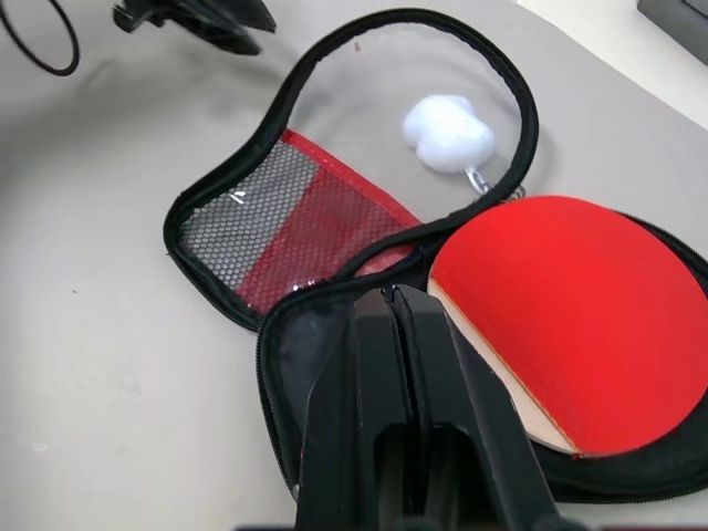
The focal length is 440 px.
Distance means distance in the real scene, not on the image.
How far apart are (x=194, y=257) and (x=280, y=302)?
7.1 cm

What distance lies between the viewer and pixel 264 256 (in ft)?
0.759

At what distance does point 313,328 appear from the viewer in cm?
18.6

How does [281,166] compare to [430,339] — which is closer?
[430,339]

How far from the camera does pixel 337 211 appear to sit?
240mm

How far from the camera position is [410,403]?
0.207 feet

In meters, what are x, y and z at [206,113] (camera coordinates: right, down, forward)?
(-0.095, -0.102, 0.291)

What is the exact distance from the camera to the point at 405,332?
0.073 metres

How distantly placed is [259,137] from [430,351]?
21.9cm

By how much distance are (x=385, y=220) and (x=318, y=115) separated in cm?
9.5

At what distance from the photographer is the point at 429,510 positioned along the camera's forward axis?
0.210 ft

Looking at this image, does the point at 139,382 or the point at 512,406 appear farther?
the point at 139,382

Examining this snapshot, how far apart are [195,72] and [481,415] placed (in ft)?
1.042

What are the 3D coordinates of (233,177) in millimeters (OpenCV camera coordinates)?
(-65, -51, 249)

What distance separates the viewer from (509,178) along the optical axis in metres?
0.224

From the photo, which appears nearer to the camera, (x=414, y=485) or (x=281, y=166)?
(x=414, y=485)

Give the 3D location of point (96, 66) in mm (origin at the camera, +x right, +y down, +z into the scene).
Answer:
(-181, -143, 310)

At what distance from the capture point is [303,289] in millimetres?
191

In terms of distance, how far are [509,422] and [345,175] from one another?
20.4cm

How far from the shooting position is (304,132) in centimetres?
27.8

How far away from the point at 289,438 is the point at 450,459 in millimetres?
133
